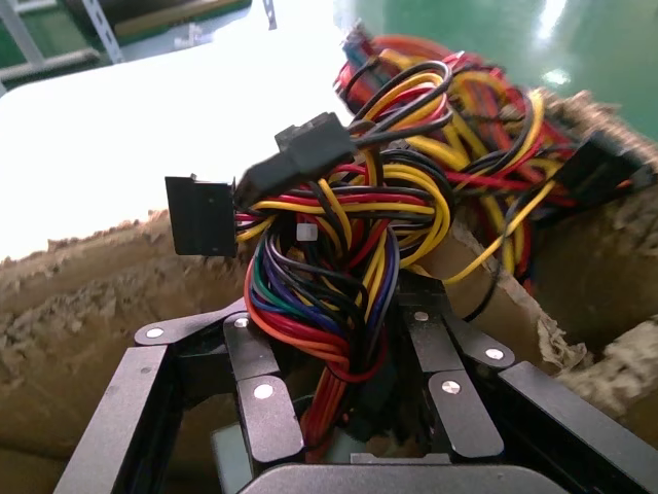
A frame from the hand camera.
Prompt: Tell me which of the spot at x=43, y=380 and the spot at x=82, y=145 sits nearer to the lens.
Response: the spot at x=43, y=380

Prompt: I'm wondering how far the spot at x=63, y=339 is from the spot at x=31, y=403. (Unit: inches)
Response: 1.4 inches

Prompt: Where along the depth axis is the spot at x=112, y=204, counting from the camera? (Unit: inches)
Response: 22.4 inches

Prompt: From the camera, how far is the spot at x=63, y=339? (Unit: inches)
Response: 6.4 inches

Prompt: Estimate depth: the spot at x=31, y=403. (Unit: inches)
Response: 6.8 inches

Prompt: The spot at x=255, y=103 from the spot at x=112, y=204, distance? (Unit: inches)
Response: 9.9 inches

